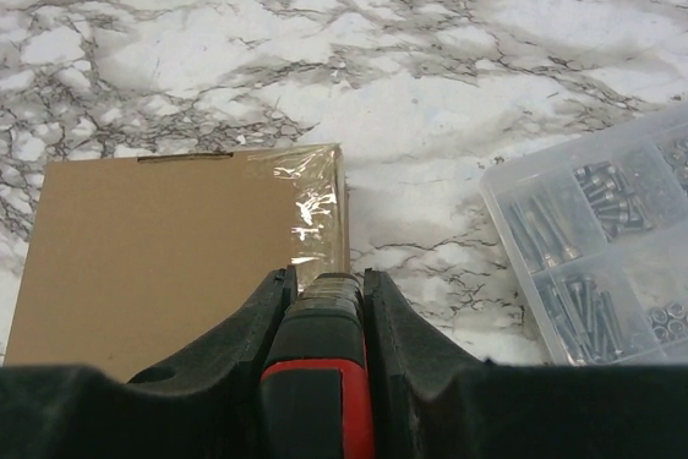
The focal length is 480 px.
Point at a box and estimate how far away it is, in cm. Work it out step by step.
Pixel: (149, 249)
Edges: (23, 275), (348, 255)
Span in the image = sqrt((348 - 23)^2 + (275 - 255)^2) = 326 px
Actual span ≈ 18.8 cm
Depth = focal length * actual span / span in the image = 480 * 18.8 / 326 = 27.7 cm
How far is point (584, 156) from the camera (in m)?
0.276
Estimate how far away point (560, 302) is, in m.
0.254
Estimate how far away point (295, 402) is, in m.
0.076
